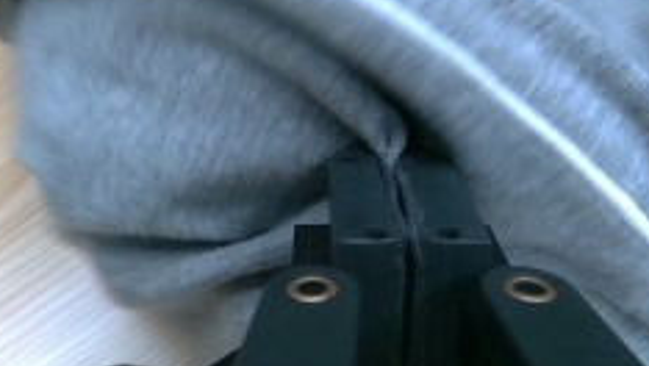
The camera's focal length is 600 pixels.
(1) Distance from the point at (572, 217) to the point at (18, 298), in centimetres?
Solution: 14.5cm.
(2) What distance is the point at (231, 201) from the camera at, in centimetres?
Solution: 11.8cm.
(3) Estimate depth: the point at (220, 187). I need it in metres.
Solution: 0.113m.
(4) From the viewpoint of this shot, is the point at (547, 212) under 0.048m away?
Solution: No.
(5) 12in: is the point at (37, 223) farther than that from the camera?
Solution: No.
